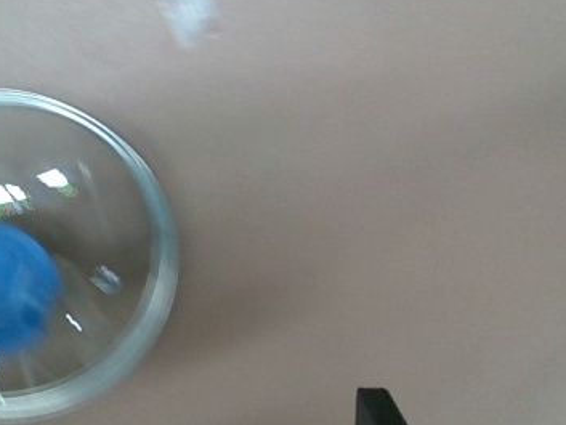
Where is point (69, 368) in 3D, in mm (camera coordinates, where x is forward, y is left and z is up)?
(339, 118, -86)

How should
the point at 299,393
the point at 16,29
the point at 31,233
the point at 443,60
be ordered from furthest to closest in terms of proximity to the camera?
1. the point at 299,393
2. the point at 443,60
3. the point at 31,233
4. the point at 16,29

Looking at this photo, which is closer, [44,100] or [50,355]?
[44,100]

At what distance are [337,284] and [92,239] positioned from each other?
0.141 metres

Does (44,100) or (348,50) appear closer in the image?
(44,100)

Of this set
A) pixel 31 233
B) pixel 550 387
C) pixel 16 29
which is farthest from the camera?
pixel 550 387

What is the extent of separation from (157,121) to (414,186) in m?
0.150

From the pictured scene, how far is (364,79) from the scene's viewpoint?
0.339 m

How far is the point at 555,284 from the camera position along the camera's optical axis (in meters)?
0.403

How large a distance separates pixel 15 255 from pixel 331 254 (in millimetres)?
171

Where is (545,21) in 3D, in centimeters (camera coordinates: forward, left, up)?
(35.7, -14.7, 10.8)

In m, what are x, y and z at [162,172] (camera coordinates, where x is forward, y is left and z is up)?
(0.324, 0.064, 0.021)

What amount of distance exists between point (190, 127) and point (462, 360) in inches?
8.70

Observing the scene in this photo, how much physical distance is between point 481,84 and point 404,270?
0.114 metres

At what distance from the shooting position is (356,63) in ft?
1.102

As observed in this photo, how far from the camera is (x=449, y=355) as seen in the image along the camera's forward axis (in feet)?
1.303

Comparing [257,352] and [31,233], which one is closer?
[31,233]

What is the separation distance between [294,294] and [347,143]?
0.296 ft

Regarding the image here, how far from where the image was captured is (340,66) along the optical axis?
0.334 metres

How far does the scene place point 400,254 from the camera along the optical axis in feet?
1.219

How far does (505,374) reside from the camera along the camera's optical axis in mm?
411

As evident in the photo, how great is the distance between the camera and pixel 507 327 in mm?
402

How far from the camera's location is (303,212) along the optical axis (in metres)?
0.350
